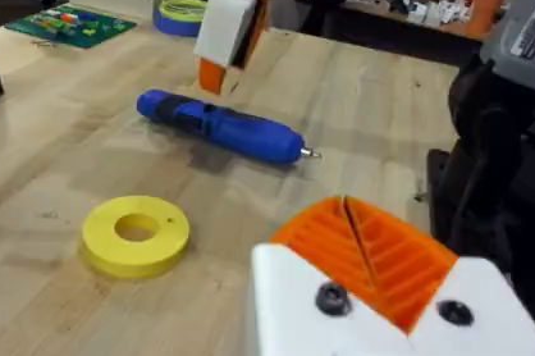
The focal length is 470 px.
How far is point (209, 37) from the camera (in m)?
0.40
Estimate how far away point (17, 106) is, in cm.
57.1
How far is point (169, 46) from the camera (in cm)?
79.7
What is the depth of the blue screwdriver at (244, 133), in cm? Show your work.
True span: about 22.5 cm
Endpoints: (137, 101), (319, 156)
Span in pixels = sqrt((319 - 137)^2 + (156 - 101)^2) = 190 px
Distance = focal length * true span / span in pixels = 470 * 22.5 / 190 = 55.7 cm
